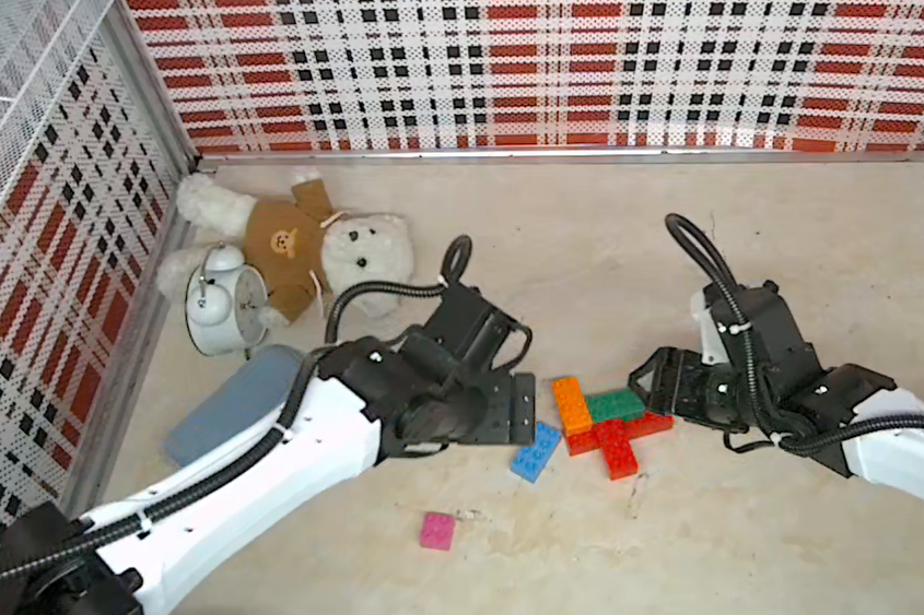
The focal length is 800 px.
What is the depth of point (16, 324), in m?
0.876
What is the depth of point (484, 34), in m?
1.127
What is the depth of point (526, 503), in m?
0.895
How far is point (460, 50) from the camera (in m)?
1.149
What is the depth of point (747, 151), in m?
1.296
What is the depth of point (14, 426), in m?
0.872
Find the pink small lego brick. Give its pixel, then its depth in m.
(436, 528), 0.862 m
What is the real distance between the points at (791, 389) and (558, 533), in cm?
33.6
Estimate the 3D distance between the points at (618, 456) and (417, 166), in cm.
60.1
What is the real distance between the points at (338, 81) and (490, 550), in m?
0.691
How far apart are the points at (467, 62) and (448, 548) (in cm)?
66.0
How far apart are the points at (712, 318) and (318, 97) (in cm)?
75.2
